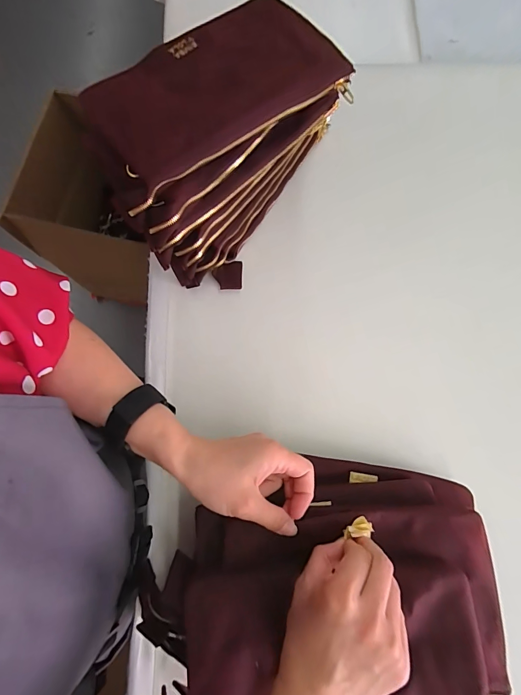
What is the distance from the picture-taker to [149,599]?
355 millimetres

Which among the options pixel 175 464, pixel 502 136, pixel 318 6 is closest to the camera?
pixel 175 464

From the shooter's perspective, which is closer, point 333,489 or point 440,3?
point 333,489

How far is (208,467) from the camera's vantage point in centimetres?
28.6

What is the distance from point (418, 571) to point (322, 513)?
8.6 centimetres

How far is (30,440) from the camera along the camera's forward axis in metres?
0.205

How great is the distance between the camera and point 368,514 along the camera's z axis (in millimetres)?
330

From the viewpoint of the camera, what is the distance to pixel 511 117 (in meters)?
0.564

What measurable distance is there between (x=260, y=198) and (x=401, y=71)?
1.048 feet

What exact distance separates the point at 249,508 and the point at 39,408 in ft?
0.552

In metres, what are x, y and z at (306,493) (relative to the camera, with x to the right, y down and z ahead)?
(0.038, 0.124, 0.312)

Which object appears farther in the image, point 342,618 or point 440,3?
point 440,3

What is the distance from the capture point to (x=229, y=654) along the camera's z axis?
29.0cm

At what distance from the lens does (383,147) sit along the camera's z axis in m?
0.588

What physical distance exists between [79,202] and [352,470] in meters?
1.041

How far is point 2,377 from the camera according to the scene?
0.205 m

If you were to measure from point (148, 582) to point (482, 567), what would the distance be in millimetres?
310

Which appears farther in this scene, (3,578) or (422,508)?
(422,508)

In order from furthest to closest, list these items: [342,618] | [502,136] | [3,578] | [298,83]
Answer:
[502,136] > [298,83] > [342,618] > [3,578]

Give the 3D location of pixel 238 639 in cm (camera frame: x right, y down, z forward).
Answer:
(-1.9, 23.3, 29.2)

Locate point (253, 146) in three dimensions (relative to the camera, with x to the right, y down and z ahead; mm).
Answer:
(-8, -198, 349)

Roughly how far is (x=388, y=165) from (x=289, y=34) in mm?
325

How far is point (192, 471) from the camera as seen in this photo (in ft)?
0.933
